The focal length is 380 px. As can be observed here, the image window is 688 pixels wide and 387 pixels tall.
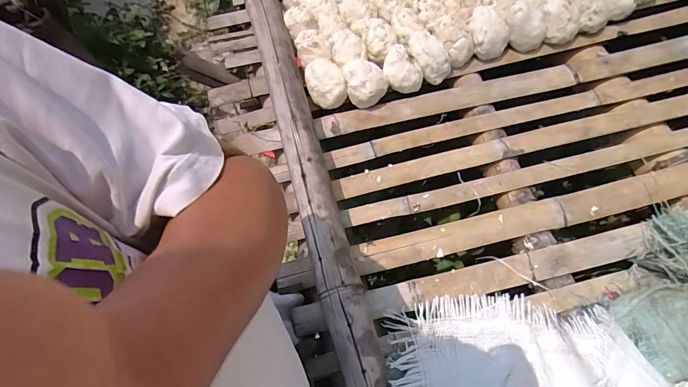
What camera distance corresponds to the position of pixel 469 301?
0.52 m

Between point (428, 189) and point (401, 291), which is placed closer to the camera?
point (401, 291)

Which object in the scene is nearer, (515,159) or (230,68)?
(515,159)

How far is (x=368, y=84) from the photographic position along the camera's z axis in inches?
24.99

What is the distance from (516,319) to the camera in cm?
49.6

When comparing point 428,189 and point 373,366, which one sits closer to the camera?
point 373,366

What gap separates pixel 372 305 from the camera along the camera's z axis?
0.54 m

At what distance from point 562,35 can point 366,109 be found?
370 mm

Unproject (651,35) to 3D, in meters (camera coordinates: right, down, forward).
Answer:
(0.573, -0.294, 0.717)

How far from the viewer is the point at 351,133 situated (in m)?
0.66

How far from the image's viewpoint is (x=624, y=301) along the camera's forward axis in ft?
1.68

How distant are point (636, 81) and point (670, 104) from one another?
0.07 metres

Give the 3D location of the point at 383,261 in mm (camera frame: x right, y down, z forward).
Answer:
(59, 100, 567)

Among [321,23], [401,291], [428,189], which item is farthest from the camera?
[321,23]

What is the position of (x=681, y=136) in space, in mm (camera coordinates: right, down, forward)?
(556, -94, 633)

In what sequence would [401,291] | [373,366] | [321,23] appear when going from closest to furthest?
[373,366]
[401,291]
[321,23]

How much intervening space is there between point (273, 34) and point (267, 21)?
36mm

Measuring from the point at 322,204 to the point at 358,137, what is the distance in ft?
0.60

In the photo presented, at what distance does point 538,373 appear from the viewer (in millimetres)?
471

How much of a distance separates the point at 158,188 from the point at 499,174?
54.6 centimetres

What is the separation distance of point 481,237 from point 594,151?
249mm

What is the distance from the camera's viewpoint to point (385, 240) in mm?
586

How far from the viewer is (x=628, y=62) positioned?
2.265 feet
